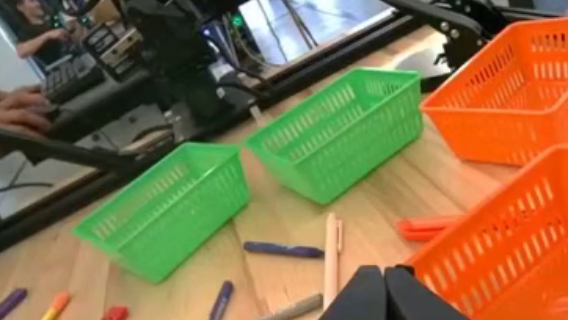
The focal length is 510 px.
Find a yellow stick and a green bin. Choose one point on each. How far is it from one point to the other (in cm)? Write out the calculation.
Yellow stick: pixel (61, 300), depth ≈ 49.3 cm
Green bin: pixel (170, 210), depth ≈ 44.4 cm
Gap across the image ≈ 15.1 cm
Depth gap = 49.3 − 44.4 = 4.9 cm
Total distance = √(gap across the image² + depth gap²) = √(15.1² + 4.9²) = 15.9 cm
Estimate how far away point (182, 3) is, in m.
0.50
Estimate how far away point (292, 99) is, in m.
0.73
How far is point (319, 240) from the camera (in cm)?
41.2
